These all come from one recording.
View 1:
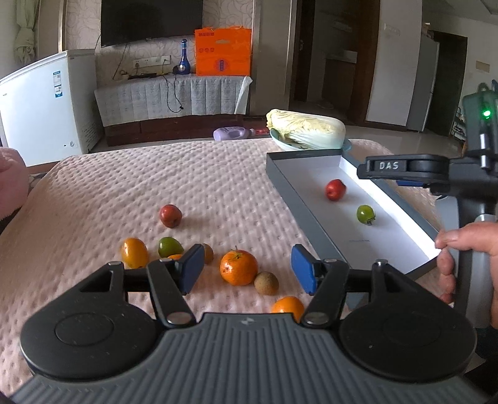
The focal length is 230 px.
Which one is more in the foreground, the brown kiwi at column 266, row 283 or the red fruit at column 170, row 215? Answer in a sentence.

That would be the brown kiwi.

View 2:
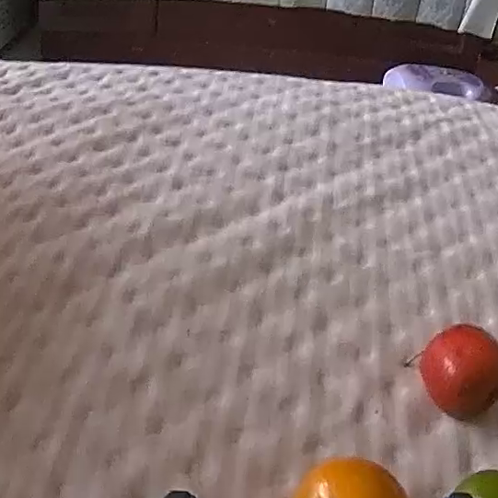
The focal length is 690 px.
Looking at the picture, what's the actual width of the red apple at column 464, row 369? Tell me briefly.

Best guess: 3.1 cm.

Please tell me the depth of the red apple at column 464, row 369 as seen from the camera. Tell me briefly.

About 22.4 cm.

